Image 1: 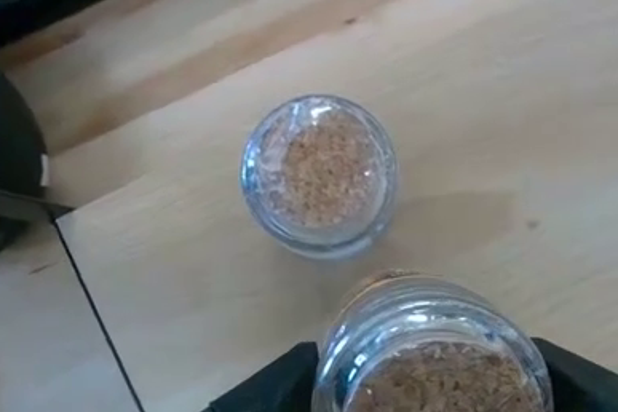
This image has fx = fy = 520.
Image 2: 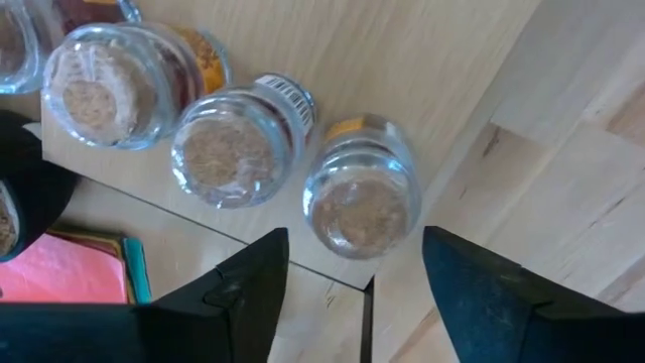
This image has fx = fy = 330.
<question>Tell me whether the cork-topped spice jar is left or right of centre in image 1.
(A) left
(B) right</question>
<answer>(B)</answer>
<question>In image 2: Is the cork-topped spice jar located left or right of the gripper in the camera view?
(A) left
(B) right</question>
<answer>(A)</answer>
